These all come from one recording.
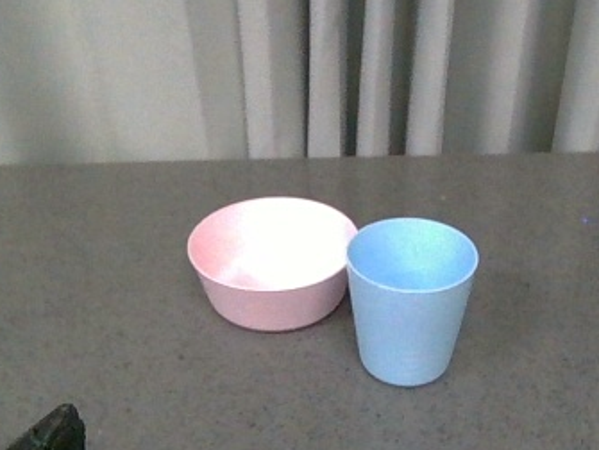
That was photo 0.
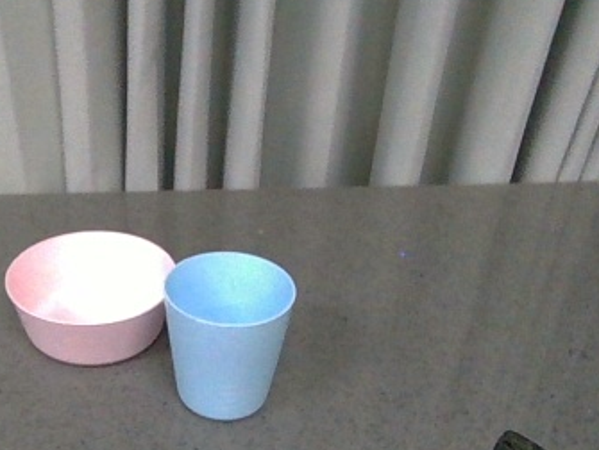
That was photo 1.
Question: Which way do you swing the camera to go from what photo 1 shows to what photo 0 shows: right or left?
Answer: left

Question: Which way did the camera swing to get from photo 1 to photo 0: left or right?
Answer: left

